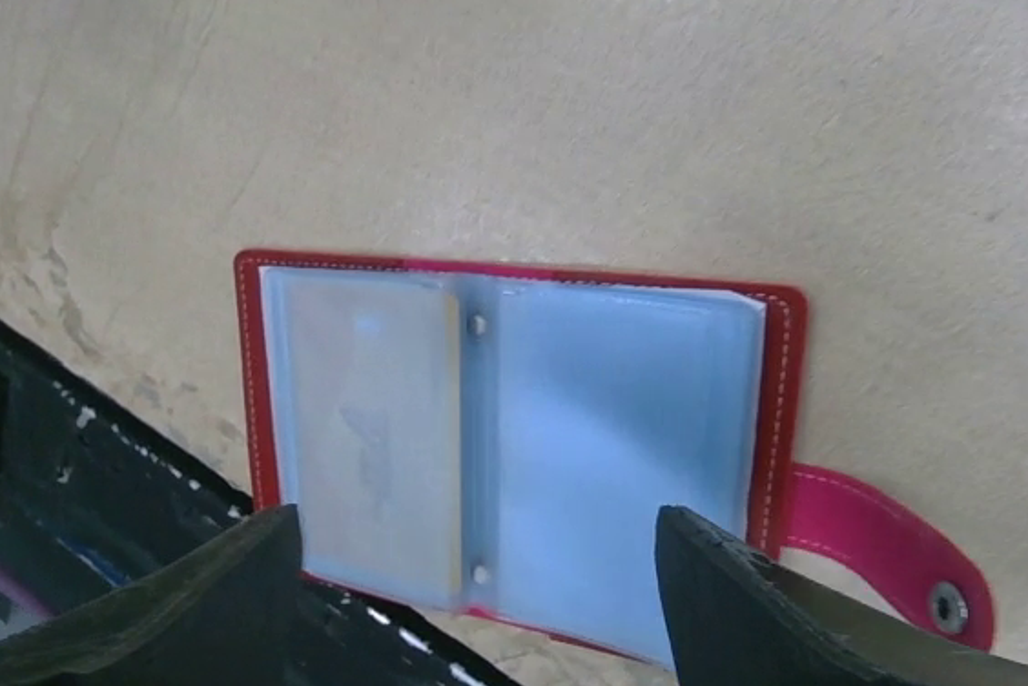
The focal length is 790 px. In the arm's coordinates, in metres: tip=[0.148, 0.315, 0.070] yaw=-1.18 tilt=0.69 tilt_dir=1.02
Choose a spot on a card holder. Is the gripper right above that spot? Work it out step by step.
Card holder: pixel (613, 420)
Spot straight below the gripper: (580, 444)
Offset right in the image: about 0.008 m
Offset up in the image: about 0.008 m
Image right, in the arm's axes = (cos(yaw), sin(yaw)) = (cos(-1.18), sin(-1.18)) = (0.381, -0.925)
Image up, in the arm's axes = (-sin(yaw), cos(yaw)) = (0.925, 0.381)
Move = offset right * image right + offset up * image up = 0.008 * (0.381, -0.925) + 0.008 * (0.925, 0.381) = (0.010, -0.004) m
Target = tip + move = (0.148, 0.315) + (0.010, -0.004) = (0.158, 0.311) m
Distance to move = sqrt(0.010^2 + (-0.004)^2) = 0.011 m
Lined up (within 0.02 m)? 0.011 < 0.02, so yes
